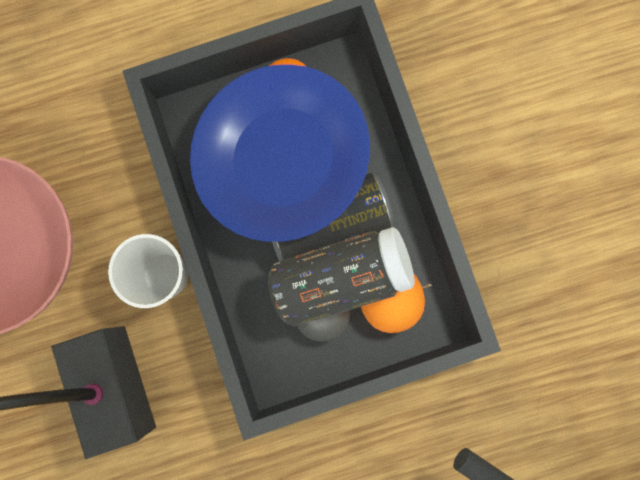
Q: Set the gripper width for the plate at pixel x=280, y=153: how wide is it, in mm? Answer in JSON.
A: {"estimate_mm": 177}
Q: Measured side to side, is the jar larger than 20 millimeters? Answer in JSON.
A: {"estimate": true}
Q: What would the jar measure tip to tip, in mm? Answer in JSON.
A: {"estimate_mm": 132}
Q: Say which is nearer to the lens: the cup or the jar. Answer in JSON.
A: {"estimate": "jar"}
Q: Guess how far the plate at pixel x=280, y=153 is from the lens. Measure in mm. Answer in JSON.
A: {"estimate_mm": 726}
